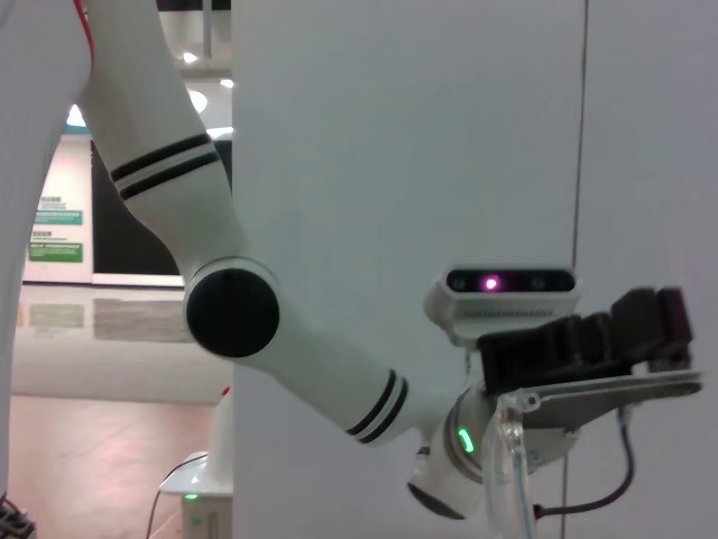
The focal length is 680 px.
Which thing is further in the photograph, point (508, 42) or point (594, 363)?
point (508, 42)

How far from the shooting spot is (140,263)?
408.5cm

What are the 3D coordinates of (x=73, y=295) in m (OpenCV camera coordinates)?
(-1.779, 0.143, 4.156)

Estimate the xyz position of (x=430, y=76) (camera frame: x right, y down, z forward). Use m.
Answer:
(0.068, -0.208, 0.726)

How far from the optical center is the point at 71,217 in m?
4.147

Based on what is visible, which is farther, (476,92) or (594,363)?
(476,92)

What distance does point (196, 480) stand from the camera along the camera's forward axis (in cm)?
192.5

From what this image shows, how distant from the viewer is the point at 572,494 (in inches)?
28.97

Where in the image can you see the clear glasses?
(507, 472)

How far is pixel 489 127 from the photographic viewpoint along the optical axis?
0.721 m

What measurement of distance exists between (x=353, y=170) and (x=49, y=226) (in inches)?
154.82

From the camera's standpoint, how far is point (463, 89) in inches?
28.44

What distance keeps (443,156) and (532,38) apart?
0.149 m

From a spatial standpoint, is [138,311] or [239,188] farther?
[138,311]

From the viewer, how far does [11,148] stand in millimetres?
295

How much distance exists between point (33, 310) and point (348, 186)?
12.335 feet

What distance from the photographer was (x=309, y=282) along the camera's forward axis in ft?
2.479

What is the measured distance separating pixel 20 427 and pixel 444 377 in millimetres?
2641
